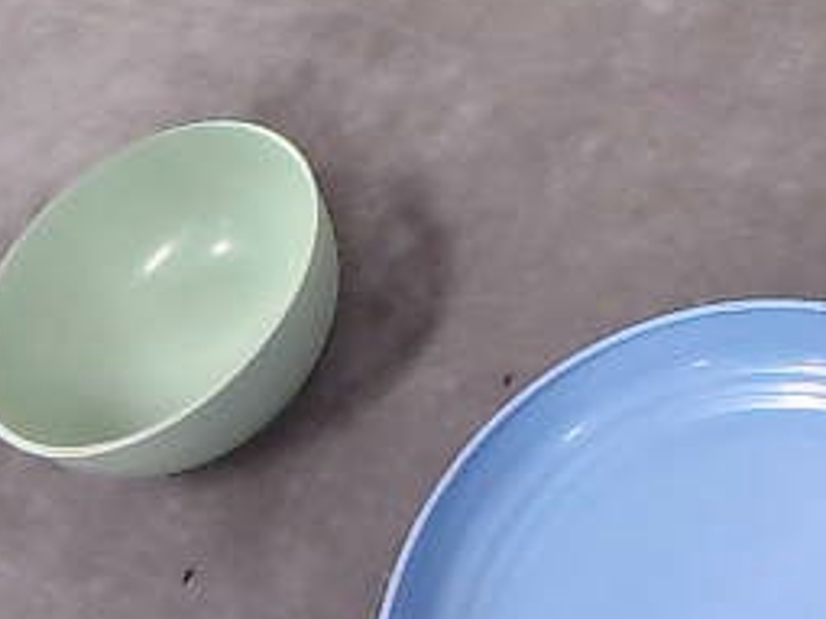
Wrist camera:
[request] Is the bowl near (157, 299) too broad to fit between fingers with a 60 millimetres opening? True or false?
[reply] True
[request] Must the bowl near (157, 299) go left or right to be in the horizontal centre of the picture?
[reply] Right
